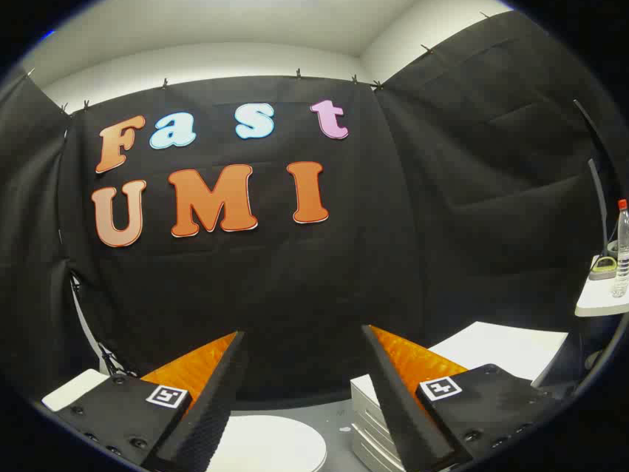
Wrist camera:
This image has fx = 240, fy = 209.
Is the separation between the spot at pixel x=229, y=197 and the camera under 0.5 m?
Answer: Nope.
the depth at the spot at pixel x=244, y=285 in metres? Use a full sentence.
Answer: The distance from the camera to the spot at pixel x=244, y=285 is 0.996 m.
Camera-to-spot at pixel x=270, y=206 range in metres? Use a full sentence.
Answer: Looking through the camera, the spot at pixel x=270, y=206 is about 1.050 m away.
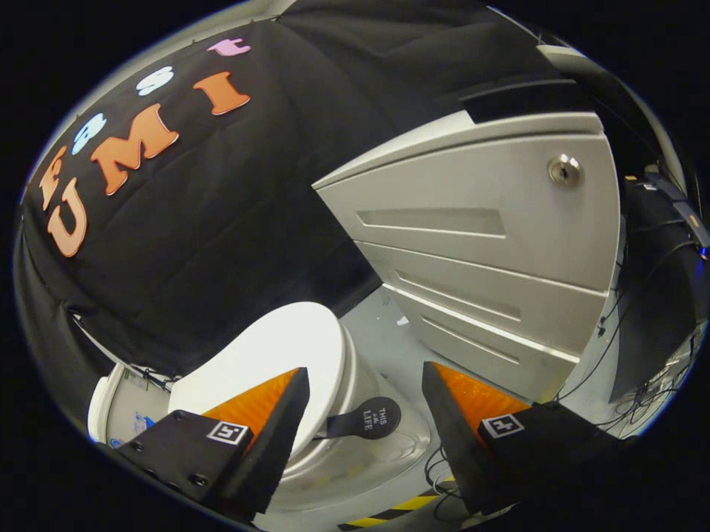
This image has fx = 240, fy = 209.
Is the separation between the spot at pixel x=248, y=219 and the camera under 0.4 m?
Answer: Nope.
the depth at the spot at pixel x=251, y=230 in metres? Use a full sentence.
Answer: The distance from the camera to the spot at pixel x=251, y=230 is 0.892 m.
Camera-to-spot at pixel x=263, y=227 range in metres? Use a full sentence.
Answer: Looking through the camera, the spot at pixel x=263, y=227 is about 0.909 m away.
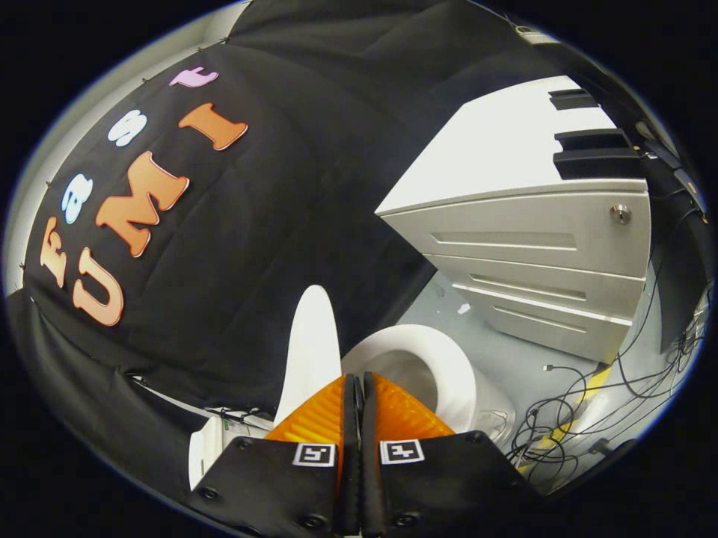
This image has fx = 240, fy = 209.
Is the separation between the spot at pixel x=187, y=415 and the camera under 0.4 m?
Answer: Nope.
the depth at the spot at pixel x=221, y=208 in metres? Use a full sentence.
Answer: The distance from the camera to the spot at pixel x=221, y=208 is 0.777 m.
Camera-to-spot at pixel x=550, y=353 range in metres? Use a full sentence.
Answer: Looking through the camera, the spot at pixel x=550, y=353 is about 0.490 m away.
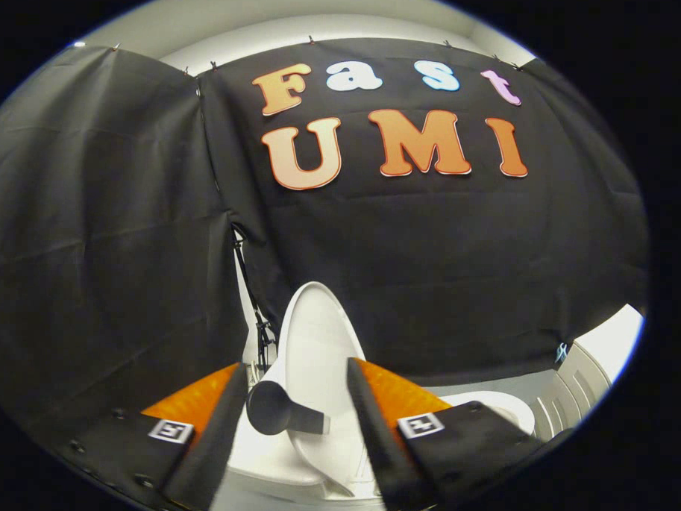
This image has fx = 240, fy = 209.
Is the separation between the spot at pixel x=444, y=151 and the camera under 0.4 m?
Answer: Nope.
the depth at the spot at pixel x=497, y=288 in metres? Use a full sentence.
Answer: The distance from the camera to the spot at pixel x=497, y=288 is 0.932 m.
Camera-to-spot at pixel x=243, y=265 range in metres? Use a full sentence.
Answer: Looking through the camera, the spot at pixel x=243, y=265 is about 1.115 m away.
